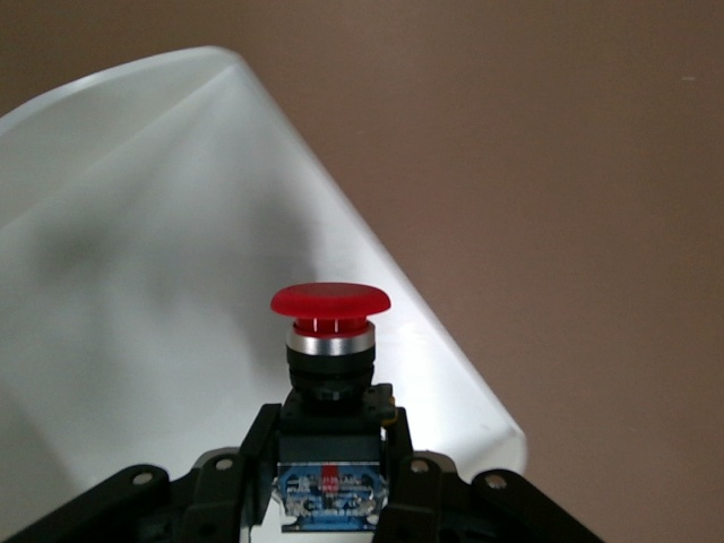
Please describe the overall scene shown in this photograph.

A black gripper at the bottom of the view holds a mushroom-shaped push button with a metallic collar and a circuit board visible beneath it. Behind it is a smooth white container with rounded corners, set against a plain brown surface.

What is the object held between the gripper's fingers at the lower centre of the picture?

It is a push button with a mushroom-shaped cap.

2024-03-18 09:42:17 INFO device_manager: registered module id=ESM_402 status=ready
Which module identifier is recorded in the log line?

The module identifier recorded in the log line is ESM_402.

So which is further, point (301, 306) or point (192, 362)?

point (192, 362)

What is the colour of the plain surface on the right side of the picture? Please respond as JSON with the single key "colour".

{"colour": "brown"}

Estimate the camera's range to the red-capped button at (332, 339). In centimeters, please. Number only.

13.2

